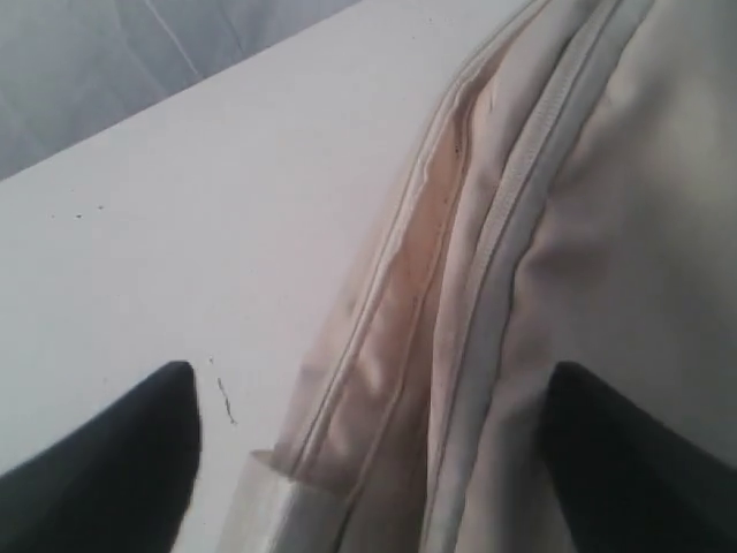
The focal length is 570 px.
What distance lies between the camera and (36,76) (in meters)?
0.459

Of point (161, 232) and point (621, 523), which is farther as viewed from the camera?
point (161, 232)

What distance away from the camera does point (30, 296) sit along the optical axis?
1.266 feet

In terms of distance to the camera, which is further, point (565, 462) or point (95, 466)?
point (565, 462)

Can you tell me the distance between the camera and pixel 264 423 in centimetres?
29.4

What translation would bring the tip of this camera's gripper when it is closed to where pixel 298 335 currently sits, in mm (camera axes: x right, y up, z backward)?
(-40, -16, -197)

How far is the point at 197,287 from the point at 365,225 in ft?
0.367

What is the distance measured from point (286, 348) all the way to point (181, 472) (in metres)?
0.201

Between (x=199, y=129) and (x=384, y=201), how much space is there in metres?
0.176

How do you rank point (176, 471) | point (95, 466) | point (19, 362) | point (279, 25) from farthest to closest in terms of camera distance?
point (279, 25)
point (19, 362)
point (176, 471)
point (95, 466)

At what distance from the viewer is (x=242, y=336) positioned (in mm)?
326

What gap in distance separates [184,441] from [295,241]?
0.244 m

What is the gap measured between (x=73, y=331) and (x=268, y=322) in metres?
0.133

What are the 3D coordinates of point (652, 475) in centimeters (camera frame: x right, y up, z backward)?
(4.2, -3.3, -8.4)

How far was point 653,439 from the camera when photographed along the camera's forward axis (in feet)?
0.287

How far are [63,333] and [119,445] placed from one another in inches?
12.33

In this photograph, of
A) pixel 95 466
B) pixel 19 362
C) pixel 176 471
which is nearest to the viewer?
pixel 95 466

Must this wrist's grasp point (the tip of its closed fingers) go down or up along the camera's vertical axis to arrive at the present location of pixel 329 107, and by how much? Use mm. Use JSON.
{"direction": "up", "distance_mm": 136}

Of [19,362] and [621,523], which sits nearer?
[621,523]

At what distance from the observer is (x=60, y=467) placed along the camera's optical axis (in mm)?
78

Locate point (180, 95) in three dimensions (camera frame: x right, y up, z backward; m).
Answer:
(-0.154, 0.129, -0.470)

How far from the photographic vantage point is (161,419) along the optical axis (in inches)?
4.05

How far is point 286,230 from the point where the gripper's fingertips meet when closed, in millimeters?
251

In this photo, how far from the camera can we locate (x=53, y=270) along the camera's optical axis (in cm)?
39.4

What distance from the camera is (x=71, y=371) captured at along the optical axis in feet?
1.125

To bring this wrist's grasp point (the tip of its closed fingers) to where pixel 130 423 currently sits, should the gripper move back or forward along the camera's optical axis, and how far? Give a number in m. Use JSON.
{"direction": "back", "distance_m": 0.027}

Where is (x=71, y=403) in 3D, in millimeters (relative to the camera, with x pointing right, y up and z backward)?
(-170, -88, -330)
